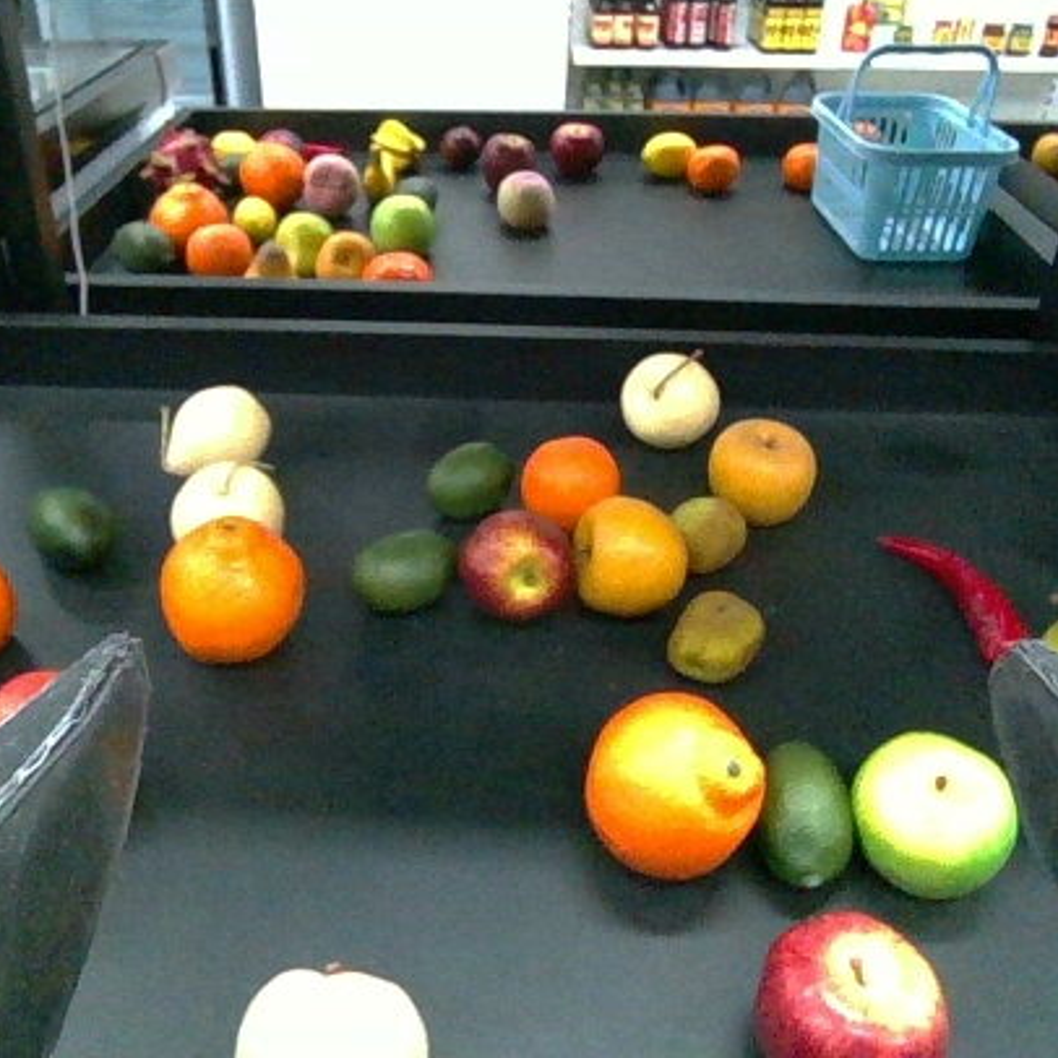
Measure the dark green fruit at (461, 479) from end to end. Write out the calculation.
Physical span ≈ 6.9 cm
Endpoints: (428, 479), (512, 479)
Span in pixels = 512 - 428 = 84 px
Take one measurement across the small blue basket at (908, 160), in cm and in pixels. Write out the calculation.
Physical span ≈ 27.2 cm
Endpoints: (819, 152), (1017, 152)
Span in pixels = 1017 - 819 = 198 px
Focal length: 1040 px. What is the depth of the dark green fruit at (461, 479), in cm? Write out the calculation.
Depth = focal length * physical span / span in pixels = 1040 * 6.9 / 84 = 85.4 cm
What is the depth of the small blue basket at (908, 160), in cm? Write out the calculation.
Depth = focal length * physical span / span in pixels = 1040 * 27.2 / 198 = 142.9 cm
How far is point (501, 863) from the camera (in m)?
0.574
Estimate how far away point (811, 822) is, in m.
0.551
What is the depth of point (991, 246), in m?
1.348
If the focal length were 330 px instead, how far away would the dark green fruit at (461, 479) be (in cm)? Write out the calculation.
Depth = focal length * physical span / span in pixels = 330 * 6.9 / 84 = 27.1 cm
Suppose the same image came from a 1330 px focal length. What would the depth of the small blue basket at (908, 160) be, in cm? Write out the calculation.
Depth = focal length * physical span / span in pixels = 1330 * 27.2 / 198 = 182.7 cm
